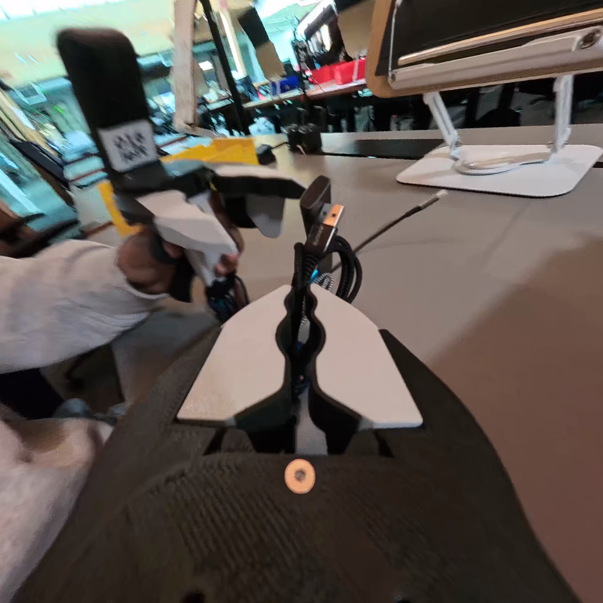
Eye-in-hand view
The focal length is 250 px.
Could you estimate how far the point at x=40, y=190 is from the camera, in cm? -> about 441.0 centimetres
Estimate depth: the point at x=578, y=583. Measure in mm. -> about 106 millimetres
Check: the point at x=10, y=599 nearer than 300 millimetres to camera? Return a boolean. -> true
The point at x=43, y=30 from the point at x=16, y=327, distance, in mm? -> about 6724 millimetres
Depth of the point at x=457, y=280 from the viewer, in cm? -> about 24.2 centimetres
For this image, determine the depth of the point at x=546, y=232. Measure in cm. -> about 26.0 centimetres
